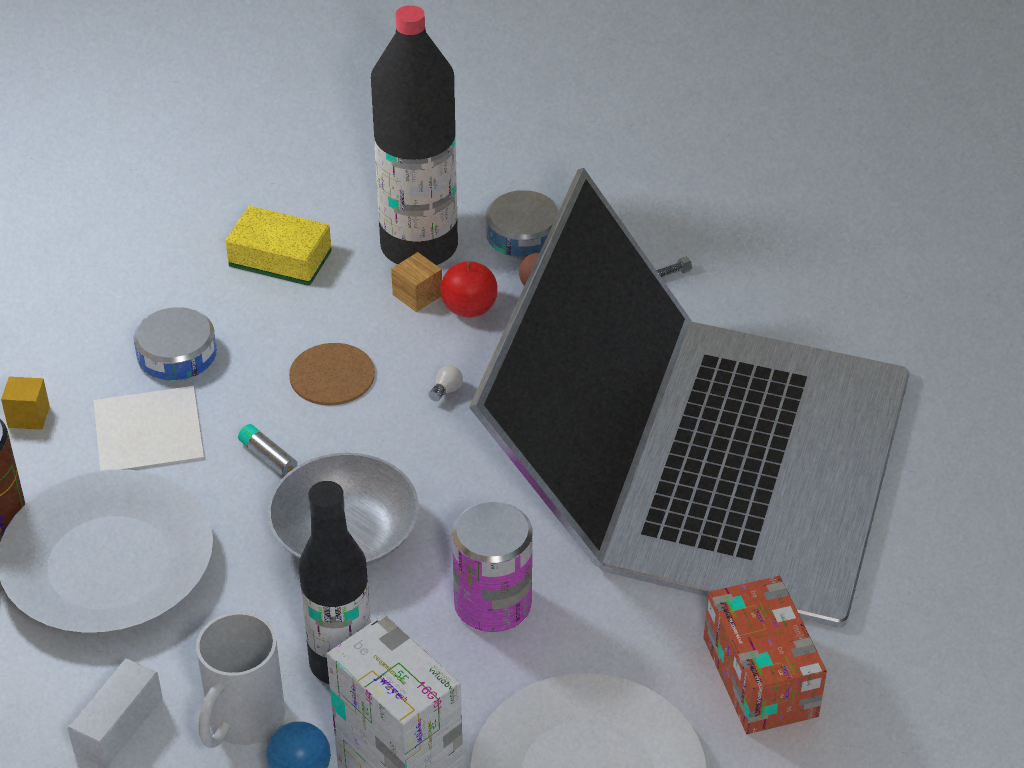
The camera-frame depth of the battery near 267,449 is 2.10 m.
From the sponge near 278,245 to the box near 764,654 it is 0.76 m.
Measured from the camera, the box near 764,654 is 1.85 m away.
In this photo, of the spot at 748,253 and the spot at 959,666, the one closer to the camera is the spot at 959,666.
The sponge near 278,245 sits 2.29 m from the camera.
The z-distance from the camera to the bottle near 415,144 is 2.19 m.
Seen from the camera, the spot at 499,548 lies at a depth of 1.89 m.
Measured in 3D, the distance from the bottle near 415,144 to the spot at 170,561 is 0.52 m.
